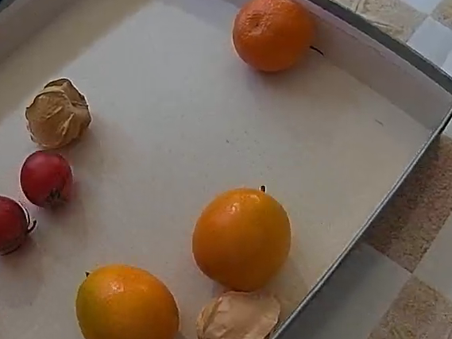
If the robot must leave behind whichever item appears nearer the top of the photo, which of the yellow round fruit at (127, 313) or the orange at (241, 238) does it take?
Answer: the yellow round fruit
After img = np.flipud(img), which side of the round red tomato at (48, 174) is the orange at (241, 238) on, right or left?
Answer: right
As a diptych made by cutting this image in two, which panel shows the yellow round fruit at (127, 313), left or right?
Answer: left
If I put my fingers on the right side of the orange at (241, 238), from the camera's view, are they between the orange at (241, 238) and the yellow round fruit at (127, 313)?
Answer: no
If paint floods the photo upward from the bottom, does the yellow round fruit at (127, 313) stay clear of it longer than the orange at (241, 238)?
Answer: no
